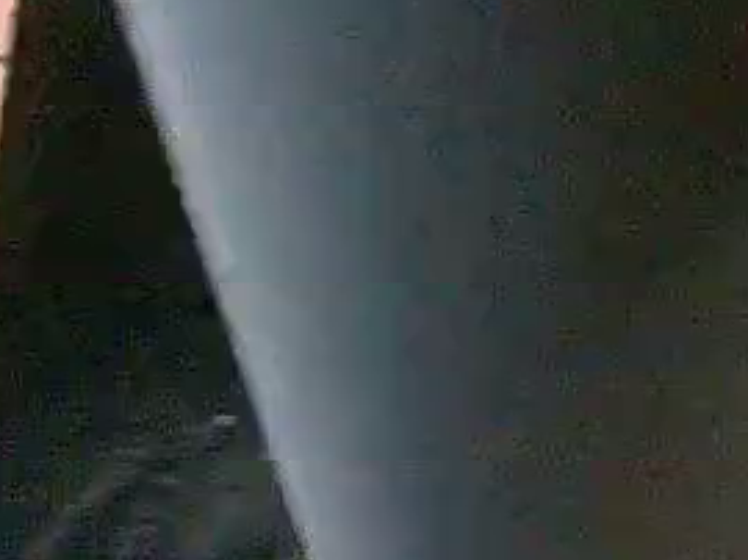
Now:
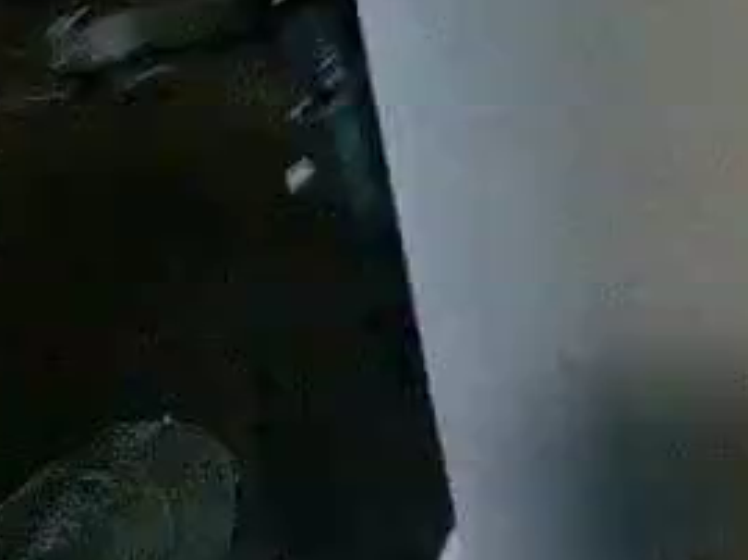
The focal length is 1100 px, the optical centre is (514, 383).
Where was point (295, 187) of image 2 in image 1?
hidden
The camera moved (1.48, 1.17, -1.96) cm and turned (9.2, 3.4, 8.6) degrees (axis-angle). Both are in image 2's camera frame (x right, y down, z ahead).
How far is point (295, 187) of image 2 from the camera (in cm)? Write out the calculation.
Same point in image 1: hidden, so can't triangulate
Depth ~ 33.5 cm
